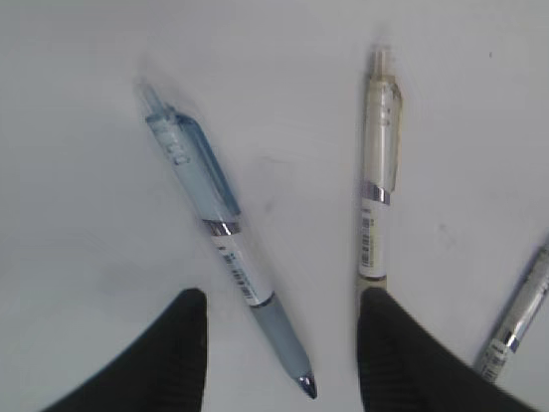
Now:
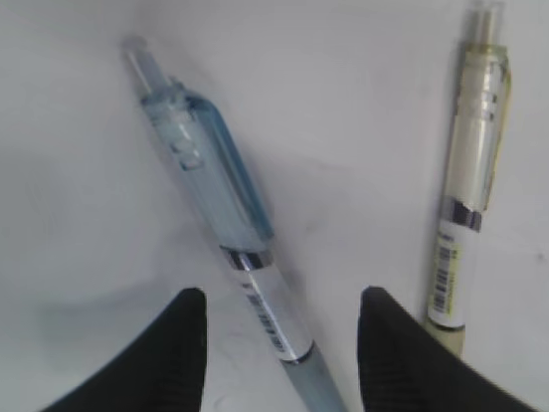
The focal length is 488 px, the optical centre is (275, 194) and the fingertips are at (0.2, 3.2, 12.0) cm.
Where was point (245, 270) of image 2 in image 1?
[219, 235]
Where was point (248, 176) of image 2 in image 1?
[220, 169]
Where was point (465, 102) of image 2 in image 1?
[371, 113]
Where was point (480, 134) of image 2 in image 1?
[382, 135]
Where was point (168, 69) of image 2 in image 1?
[164, 97]
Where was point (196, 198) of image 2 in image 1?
[184, 185]
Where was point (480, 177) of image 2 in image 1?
[386, 166]
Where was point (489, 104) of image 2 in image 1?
[386, 114]
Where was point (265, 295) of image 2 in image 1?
[235, 255]
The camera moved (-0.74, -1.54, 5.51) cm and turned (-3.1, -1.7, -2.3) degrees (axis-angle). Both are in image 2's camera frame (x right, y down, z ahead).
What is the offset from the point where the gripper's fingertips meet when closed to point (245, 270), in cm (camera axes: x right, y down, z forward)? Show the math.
Same point in image 1: (219, 235)
Lens distortion: small
With the camera's turn undone = (219, 235) rotated by (3.1, 1.7, 2.3) degrees = (233, 206)
Disparity in y = 206 - 270 = -64 px
Pixels from centre = 206 - 194 = 12 px
Depth = (focal length * move down - pixels from centre * move ahead) / disparity = (488 * (-1.54) - 12 * 5.51) / (-64) = (-751.52 - 66.12) / (-64) = -817.64 / (-64) = 12.8 cm
Right of the camera = (x - centre x) * depth / focal length = (245 - 275) * 12.8 / 488 = -0.8 cm
Down from the camera = (y - centre y) * depth / focal length = (270 - 194) * 12.8 / 488 = 2.0 cm
Offset = (right, down, depth) - fingertips = (-0.8, 2.0, 12.8) - (0.2, 3.2, 12.0) = (-1.0, -1.2, 0.8) cm
Would closing now pinch that exact spot? maybe
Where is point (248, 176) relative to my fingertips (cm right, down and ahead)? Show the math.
Same point in image 1: (220, 169)
Lens distortion: small
With the camera's turn undone = (220, 169) rotated by (3.1, 1.7, 2.3) degrees = (236, 141)
Disparity in y = 141 - 176 = -35 px
Pixels from centre = 141 - 194 = -53 px
Depth = (focal length * move down - pixels from centre * move ahead) / disparity = (488 * (-1.54) - (-53) * 5.51) / (-35) = (-751.52 - (-292.03)) / (-35) = -459.49 / (-35) = 13.1 cm
Right of the camera = (x - centre x) * depth / focal length = (248 - 275) * 13.1 / 488 = -0.7 cm
Down from the camera = (y - centre y) * depth / focal length = (176 - 194) * 13.1 / 488 = -0.5 cm
Offset = (right, down, depth) - fingertips = (-0.7, -0.5, 13.1) - (0.2, 3.2, 12.0) = (-0.9, -3.7, 1.1) cm
Would closing now pinch that exact spot? no
